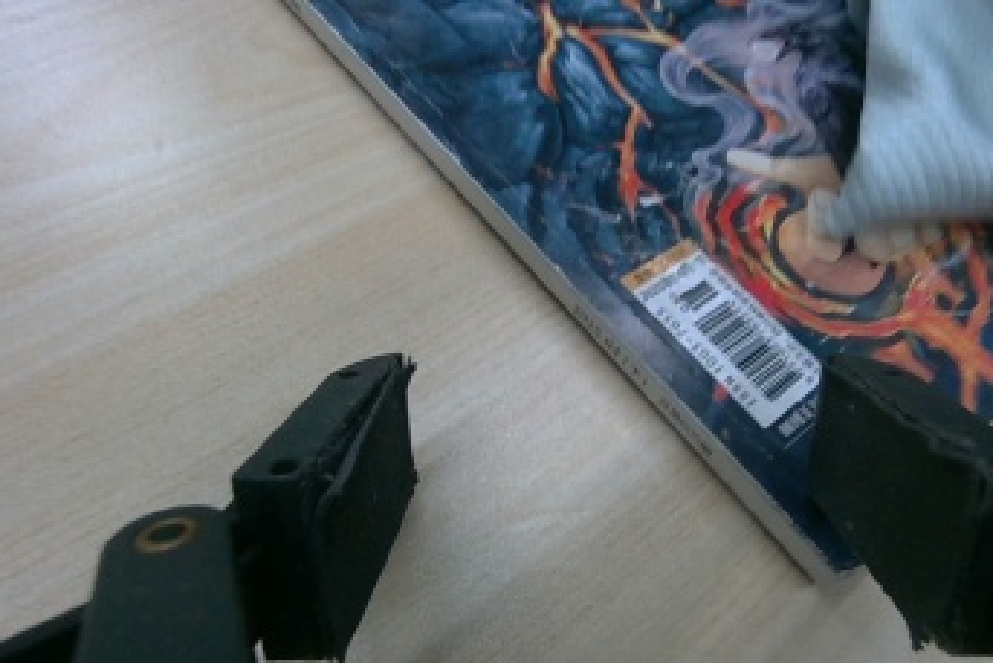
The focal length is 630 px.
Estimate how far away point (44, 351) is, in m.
0.11
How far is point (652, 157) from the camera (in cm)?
14.4
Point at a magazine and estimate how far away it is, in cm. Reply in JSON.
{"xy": [635, 125], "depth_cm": 14.9}
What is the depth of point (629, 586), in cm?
10.5
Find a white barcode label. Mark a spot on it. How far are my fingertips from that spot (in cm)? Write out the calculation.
Where the fingertips would meet: at (618, 389), depth ≈ 11.4 cm
White barcode label: at (754, 357), depth ≈ 11.9 cm
Forward = object depth − fingertip depth = 11.9 − 11.4 = 0.5 cm
Right of the fingertips ≈ 2.6 cm
Down from the fingertips ≈ -0.6 cm
Straight-line distance = √(forward² + right² + down²) = √(0.5² + 2.6² + (-0.6)²) = 2.7 cm
